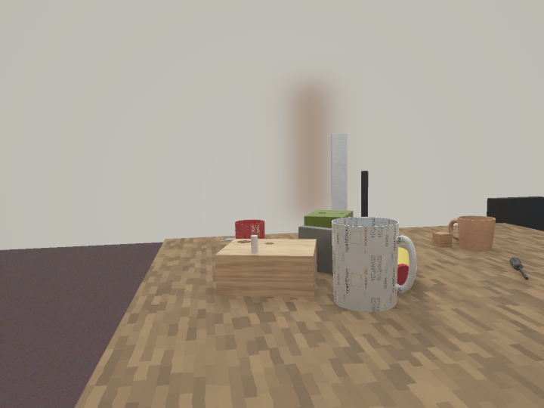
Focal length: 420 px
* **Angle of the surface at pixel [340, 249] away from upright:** 1 deg
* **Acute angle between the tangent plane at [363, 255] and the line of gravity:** 1 deg
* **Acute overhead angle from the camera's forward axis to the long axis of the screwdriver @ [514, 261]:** 22 deg
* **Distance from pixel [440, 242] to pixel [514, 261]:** 20 centimeters
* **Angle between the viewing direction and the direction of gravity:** 84 deg
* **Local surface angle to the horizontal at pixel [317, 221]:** 90 deg
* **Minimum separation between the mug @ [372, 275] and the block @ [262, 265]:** 3 centimeters
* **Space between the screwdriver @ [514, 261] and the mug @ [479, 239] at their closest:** 11 centimeters
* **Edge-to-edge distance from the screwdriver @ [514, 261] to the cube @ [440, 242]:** 17 centimeters
